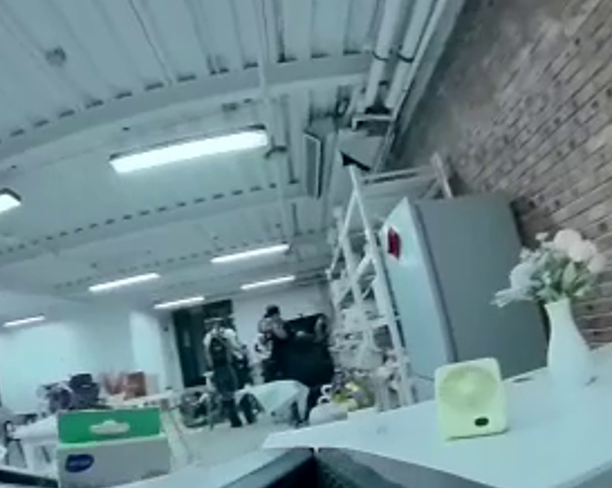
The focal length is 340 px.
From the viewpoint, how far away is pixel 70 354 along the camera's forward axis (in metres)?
3.857

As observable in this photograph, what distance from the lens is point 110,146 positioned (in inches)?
108.37

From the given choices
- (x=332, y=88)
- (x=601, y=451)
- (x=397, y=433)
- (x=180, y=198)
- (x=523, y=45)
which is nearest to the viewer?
(x=601, y=451)

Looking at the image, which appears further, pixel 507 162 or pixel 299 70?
pixel 299 70

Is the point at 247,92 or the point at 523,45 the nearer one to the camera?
the point at 523,45

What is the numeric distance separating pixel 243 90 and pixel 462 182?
62.49 inches

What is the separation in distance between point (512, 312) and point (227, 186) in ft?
10.789

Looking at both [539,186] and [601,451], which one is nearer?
[601,451]

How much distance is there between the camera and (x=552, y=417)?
1.605 ft

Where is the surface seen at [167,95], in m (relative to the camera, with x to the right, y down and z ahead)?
(-0.986, -1.081, 2.274)

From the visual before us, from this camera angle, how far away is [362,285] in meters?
2.985

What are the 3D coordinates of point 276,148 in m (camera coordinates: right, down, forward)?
(-0.236, -0.774, 2.723)

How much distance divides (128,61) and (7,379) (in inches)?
182.92

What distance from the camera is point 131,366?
12.642 ft

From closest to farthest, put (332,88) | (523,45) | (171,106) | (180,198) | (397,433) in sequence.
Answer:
1. (397,433)
2. (523,45)
3. (171,106)
4. (332,88)
5. (180,198)

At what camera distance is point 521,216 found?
1.522m

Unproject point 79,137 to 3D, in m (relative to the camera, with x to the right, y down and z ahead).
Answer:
(-1.693, -0.835, 2.269)

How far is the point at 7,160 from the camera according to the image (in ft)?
7.183

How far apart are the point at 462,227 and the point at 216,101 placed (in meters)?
1.843

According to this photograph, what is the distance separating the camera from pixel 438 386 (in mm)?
629

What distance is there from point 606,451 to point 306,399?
282.2 centimetres

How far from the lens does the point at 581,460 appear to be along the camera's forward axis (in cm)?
31.8

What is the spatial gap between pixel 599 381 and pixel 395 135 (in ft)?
8.691
